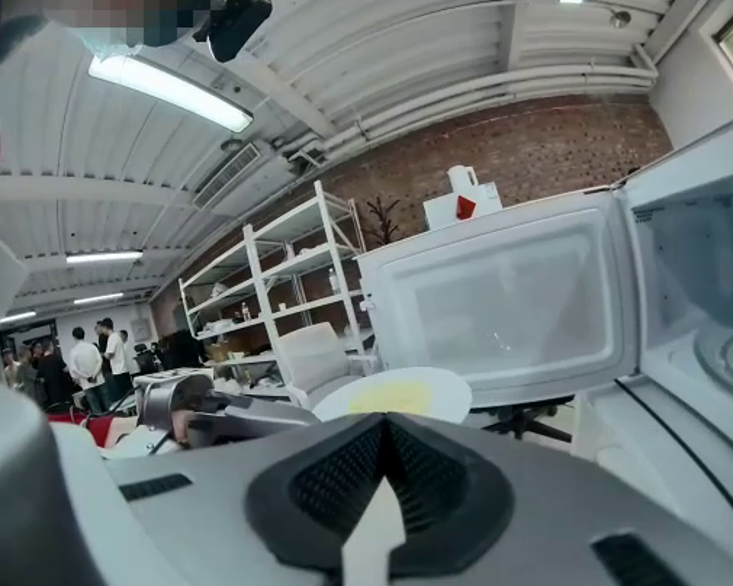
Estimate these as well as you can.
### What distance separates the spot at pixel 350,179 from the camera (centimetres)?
213.8 cm.

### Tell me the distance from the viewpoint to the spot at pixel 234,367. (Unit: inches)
102.1 in.

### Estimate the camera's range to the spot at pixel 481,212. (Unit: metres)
1.199 m.

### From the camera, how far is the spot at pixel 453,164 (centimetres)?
171.9 cm.

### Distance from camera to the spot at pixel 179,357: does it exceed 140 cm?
Yes.

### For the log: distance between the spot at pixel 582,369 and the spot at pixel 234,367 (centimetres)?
325.4 cm.

